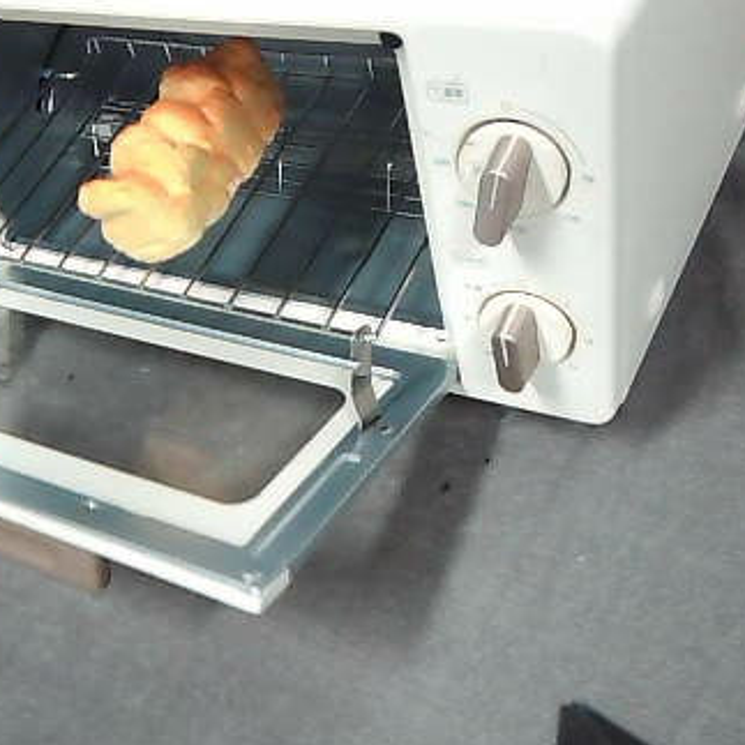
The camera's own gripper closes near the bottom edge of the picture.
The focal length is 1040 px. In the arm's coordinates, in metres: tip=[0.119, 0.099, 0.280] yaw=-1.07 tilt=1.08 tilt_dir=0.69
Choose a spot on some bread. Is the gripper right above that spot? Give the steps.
Bread: at (181, 162)
Spot straight below the gripper: below the image
Gap right in the image ≈ -0.069 m
Gap up in the image ≈ 0.319 m
Image right, in the arm's axes = (cos(yaw), sin(yaw)) = (cos(-1.07), sin(-1.07)) = (0.480, -0.877)
Image up, in the arm's axes = (-sin(yaw), cos(yaw)) = (0.877, 0.480)
Move = gap right · image right + gap up · image up = -0.069 · (0.480, -0.877) + 0.319 · (0.877, 0.480) = (0.247, 0.214) m
Goal = tip + move = (0.119, 0.099) + (0.247, 0.214) = (0.366, 0.313) m
Distance to move = √(0.247² + 0.214²) = 0.327 m
Lined up (within 0.02 m)? 0.327 ≥ 0.02, so no
